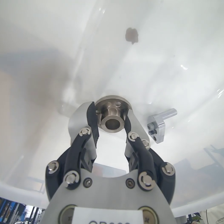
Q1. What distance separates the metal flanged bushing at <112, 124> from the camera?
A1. 5.2 in

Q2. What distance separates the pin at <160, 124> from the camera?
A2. 5.3 in

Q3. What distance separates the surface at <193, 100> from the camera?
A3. 5.3 in

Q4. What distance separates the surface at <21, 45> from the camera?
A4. 3.4 in

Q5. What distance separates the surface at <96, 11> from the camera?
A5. 3.1 in

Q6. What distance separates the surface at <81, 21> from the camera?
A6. 3.2 in

